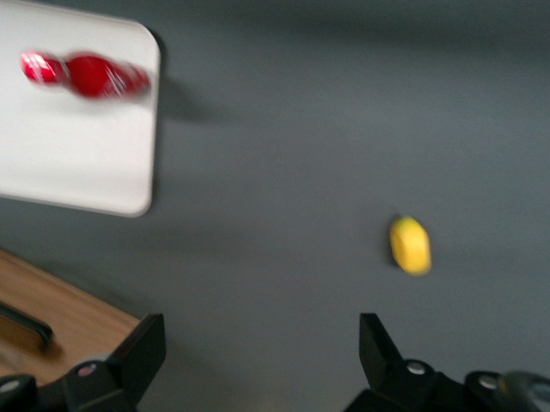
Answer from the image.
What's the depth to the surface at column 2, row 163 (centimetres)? 48.6 cm.
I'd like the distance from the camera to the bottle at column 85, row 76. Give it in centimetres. 33.4 cm.
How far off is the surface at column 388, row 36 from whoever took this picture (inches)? 17.5 in.
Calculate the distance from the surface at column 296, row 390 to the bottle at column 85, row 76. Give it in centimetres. 59.3 cm.
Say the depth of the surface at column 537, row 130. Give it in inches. 18.9 in.
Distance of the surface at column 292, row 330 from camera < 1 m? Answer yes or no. Yes.
